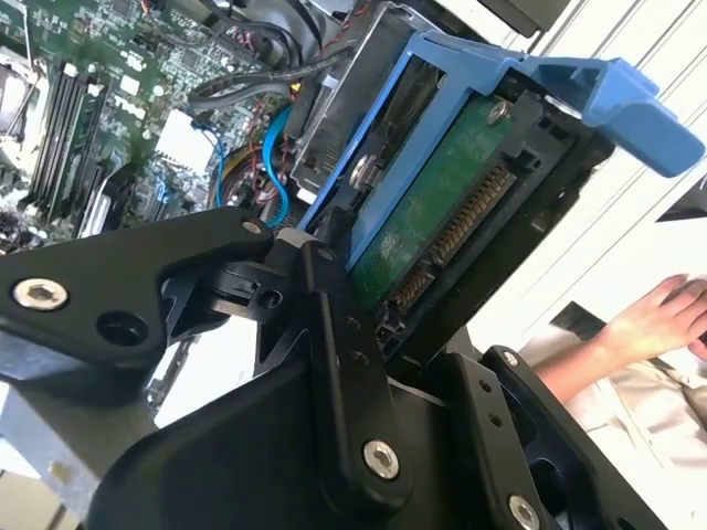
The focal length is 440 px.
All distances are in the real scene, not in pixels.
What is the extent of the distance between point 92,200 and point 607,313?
683mm

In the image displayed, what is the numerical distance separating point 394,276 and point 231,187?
0.283m

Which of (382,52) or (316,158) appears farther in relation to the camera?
(316,158)

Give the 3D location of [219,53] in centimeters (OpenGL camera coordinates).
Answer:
(-10.9, 17.1, -35.6)

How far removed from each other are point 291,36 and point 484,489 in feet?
1.185

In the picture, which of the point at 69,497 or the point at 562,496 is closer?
the point at 69,497

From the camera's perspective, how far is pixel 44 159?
15.55 inches

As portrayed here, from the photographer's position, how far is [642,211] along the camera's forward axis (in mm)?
447

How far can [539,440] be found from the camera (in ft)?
0.336

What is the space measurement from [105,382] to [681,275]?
738mm

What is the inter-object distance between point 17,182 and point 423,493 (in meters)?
0.484

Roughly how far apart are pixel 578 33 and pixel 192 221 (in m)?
0.391

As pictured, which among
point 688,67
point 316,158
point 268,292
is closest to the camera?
point 268,292

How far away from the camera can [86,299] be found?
0.222 feet

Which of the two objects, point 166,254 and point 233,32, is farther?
point 233,32

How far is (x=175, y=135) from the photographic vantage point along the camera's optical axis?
1.259 ft

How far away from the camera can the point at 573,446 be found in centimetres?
9.5

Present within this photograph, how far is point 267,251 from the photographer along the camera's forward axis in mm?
111

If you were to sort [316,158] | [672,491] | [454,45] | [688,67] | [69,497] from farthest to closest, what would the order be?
[672,491], [688,67], [316,158], [454,45], [69,497]

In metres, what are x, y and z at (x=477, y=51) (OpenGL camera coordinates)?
(0.034, 0.058, -0.119)

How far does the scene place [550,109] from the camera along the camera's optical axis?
0.278 ft

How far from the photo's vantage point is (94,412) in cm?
6.4

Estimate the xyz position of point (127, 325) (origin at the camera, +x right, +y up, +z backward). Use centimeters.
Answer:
(-3.6, -1.0, -7.0)
